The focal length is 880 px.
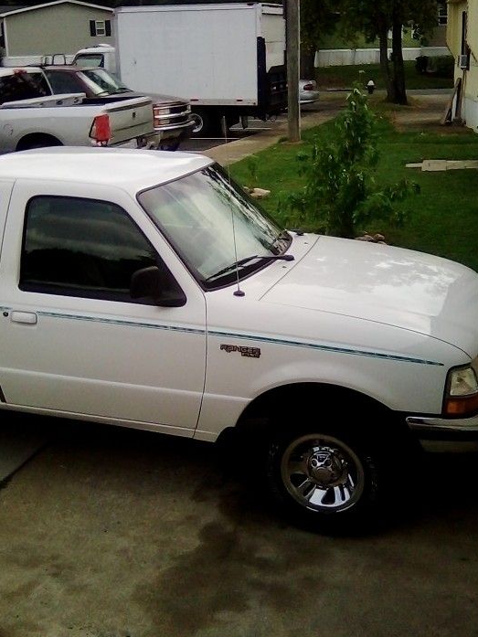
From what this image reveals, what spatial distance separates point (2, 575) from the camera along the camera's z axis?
4035 mm

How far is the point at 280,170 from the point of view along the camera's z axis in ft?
48.5

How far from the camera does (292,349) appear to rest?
412 cm

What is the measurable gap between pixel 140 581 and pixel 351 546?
3.33 ft

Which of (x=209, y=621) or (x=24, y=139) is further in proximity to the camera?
(x=24, y=139)

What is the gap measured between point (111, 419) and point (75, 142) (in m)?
8.44

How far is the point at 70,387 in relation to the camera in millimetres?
4611

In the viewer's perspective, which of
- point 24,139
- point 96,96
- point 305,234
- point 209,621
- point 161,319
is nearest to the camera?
point 209,621

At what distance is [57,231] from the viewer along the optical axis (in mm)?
4637

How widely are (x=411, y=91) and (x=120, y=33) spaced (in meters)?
14.7

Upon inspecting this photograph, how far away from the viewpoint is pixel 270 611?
12.2ft

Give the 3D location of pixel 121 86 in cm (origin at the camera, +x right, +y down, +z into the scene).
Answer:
(-233, -459, 1734)

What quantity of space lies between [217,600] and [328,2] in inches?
1104

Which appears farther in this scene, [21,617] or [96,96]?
[96,96]

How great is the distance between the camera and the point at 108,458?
16.9 ft

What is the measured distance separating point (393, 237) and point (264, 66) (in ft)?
43.1

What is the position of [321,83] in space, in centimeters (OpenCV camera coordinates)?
(392, -1118, 4189)

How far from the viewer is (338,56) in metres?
53.9

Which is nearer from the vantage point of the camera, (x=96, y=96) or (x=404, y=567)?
(x=404, y=567)

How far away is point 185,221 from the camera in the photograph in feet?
15.3

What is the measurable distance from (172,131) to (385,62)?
1329cm

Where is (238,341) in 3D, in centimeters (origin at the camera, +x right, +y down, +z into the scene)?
(0, 11, 420)

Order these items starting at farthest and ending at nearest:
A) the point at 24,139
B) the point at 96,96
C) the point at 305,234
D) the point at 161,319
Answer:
the point at 96,96
the point at 24,139
the point at 305,234
the point at 161,319
